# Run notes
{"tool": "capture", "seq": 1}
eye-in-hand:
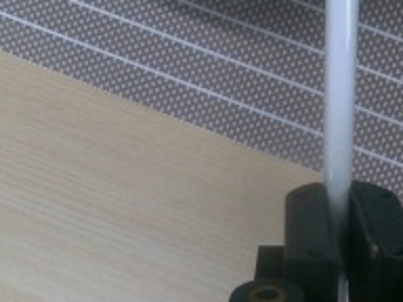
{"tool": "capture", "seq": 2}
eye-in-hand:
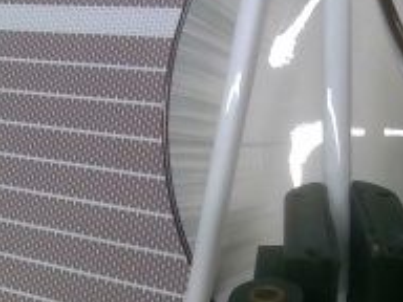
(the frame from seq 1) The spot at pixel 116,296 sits 17.5 cm from the camera.
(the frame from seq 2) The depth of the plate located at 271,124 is 13.9 cm.
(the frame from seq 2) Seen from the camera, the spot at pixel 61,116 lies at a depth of 18.9 cm.
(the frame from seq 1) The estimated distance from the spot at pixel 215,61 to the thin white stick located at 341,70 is 8.1 cm.
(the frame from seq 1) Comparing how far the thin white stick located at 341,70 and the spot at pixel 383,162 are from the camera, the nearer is the thin white stick located at 341,70.
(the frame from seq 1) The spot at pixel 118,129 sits 17.3 cm from the camera.
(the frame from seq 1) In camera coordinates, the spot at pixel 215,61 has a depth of 16.3 cm.
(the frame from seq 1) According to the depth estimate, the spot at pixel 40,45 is 18.0 cm from the camera.
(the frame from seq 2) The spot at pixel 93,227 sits 17.4 cm from the camera.
